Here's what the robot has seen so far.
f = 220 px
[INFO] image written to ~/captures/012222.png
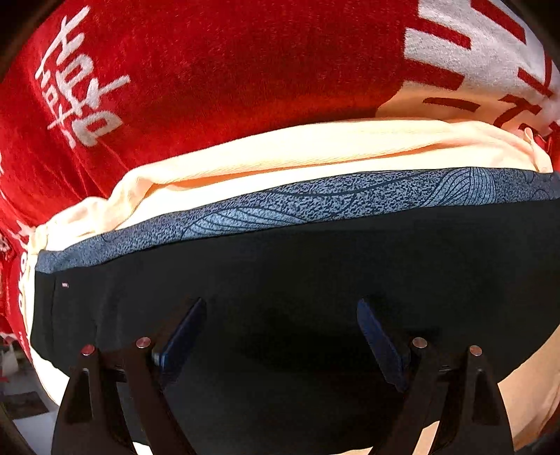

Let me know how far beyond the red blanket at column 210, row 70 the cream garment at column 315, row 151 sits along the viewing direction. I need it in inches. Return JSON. {"value_in": 2.4}
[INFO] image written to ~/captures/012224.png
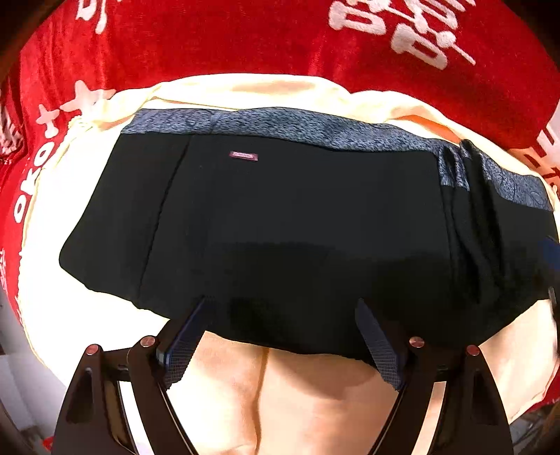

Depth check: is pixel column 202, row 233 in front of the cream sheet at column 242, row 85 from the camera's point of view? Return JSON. {"value": true}
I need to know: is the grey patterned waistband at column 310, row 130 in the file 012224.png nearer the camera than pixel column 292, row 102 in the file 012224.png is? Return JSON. {"value": true}
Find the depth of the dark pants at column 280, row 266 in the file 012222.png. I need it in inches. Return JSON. {"value_in": 5.7}
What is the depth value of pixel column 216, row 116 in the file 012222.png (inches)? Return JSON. {"value_in": 5.7}
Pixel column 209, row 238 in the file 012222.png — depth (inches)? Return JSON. {"value_in": 6.4}
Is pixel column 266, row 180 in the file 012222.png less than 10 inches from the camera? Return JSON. {"value": true}
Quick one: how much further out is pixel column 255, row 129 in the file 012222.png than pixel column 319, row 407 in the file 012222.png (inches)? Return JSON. {"value_in": 2.4}
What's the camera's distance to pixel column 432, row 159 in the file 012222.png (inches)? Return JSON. {"value_in": 5.9}
